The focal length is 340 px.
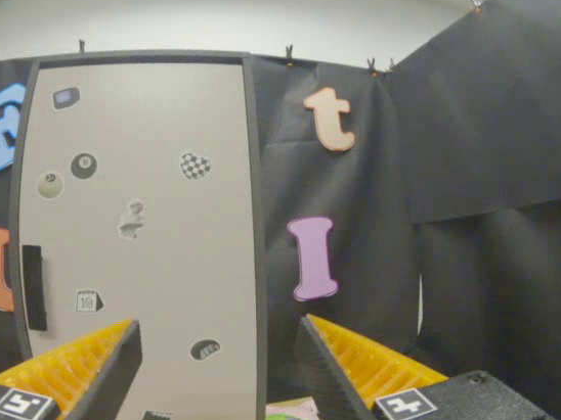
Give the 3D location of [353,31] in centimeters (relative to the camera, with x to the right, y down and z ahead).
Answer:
(48.3, -117.4, 166.8)

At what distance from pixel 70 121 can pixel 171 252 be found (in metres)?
0.284

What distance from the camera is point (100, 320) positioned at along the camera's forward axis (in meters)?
0.406

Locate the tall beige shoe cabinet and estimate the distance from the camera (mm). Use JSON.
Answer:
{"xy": [141, 250], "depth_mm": 439}

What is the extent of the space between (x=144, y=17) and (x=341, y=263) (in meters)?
1.808

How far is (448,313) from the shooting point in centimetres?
105.1

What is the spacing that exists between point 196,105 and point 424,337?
1.233 meters

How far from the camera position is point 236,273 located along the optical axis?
0.479m

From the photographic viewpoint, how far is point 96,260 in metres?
0.416

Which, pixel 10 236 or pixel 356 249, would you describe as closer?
pixel 10 236

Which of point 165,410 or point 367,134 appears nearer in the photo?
point 165,410

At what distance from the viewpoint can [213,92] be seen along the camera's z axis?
1.637 feet

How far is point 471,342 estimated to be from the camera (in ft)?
3.047

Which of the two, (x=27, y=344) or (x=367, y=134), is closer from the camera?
(x=27, y=344)

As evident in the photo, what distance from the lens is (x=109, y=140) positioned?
441mm

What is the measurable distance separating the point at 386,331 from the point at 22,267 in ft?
4.013

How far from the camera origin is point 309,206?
1.153 metres

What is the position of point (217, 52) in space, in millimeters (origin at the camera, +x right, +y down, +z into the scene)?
(-97, -313, 514)
